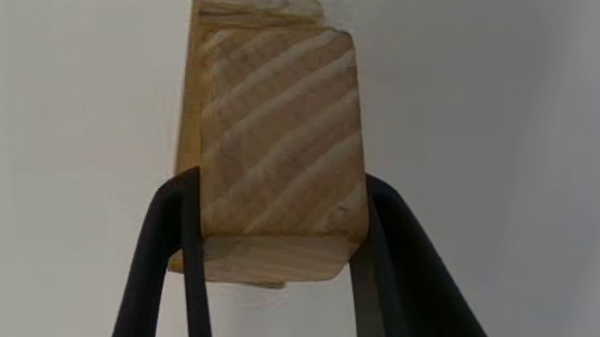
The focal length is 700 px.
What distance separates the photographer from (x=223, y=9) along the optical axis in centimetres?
16.5

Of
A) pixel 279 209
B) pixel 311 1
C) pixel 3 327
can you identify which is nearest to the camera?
pixel 279 209

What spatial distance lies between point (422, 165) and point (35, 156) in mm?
111

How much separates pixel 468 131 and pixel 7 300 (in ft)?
0.50

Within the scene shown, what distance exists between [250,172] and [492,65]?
3.94 inches

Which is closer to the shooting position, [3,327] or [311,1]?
[311,1]

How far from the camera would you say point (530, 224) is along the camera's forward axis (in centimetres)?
20.3

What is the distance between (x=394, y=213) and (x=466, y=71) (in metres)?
0.08

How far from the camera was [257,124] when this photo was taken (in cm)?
11.2

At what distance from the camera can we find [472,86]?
0.621ft

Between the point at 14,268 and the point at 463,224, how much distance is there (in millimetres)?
138

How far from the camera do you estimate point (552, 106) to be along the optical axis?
19.1cm

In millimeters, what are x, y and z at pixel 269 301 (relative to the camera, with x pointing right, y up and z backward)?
(-10, -42, -215)

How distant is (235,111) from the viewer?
113 millimetres

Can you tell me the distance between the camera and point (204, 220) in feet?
0.35

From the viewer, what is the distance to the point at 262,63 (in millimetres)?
116

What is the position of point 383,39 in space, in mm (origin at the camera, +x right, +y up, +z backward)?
(21, 33, -185)

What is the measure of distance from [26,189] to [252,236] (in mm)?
122

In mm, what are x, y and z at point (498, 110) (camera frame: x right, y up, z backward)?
(52, 15, -192)

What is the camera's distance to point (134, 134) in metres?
0.20

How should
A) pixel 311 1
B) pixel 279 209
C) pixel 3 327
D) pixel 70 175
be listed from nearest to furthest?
pixel 279 209
pixel 311 1
pixel 70 175
pixel 3 327

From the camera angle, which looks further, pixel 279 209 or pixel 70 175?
pixel 70 175

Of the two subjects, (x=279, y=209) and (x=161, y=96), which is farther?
(x=161, y=96)
